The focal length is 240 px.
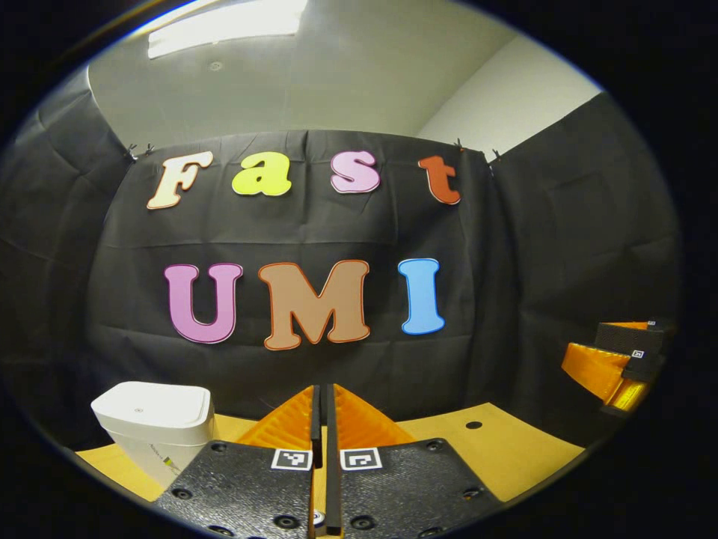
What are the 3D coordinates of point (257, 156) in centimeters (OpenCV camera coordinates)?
(-37.8, -50.8, 76.3)

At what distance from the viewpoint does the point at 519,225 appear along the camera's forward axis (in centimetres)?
66.1

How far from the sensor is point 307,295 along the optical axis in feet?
2.276

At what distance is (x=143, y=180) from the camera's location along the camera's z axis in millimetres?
632

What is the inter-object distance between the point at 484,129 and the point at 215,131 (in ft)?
6.908

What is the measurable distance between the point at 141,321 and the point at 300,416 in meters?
0.867

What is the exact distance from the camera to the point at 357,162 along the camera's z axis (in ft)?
2.652

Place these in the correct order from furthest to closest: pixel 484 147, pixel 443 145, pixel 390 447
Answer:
1. pixel 484 147
2. pixel 443 145
3. pixel 390 447

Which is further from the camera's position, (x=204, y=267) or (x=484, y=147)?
(x=484, y=147)

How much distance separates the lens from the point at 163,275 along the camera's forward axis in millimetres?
615

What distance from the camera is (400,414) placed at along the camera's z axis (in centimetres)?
68.8

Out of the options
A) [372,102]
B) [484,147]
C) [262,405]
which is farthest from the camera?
[372,102]

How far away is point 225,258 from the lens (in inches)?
26.35

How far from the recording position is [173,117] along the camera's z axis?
1.123 m

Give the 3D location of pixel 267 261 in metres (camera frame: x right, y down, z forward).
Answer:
(-0.282, -0.028, 0.693)

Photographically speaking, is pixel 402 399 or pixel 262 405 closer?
pixel 262 405

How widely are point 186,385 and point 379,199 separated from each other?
1002mm

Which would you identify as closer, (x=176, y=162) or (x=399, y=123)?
(x=176, y=162)

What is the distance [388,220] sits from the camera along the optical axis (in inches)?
30.03

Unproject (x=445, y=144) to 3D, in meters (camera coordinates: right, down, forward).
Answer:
(0.381, -0.584, 0.819)

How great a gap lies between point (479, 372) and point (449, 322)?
0.759 feet

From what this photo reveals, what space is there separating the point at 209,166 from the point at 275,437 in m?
1.013

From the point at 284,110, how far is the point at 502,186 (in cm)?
179.3
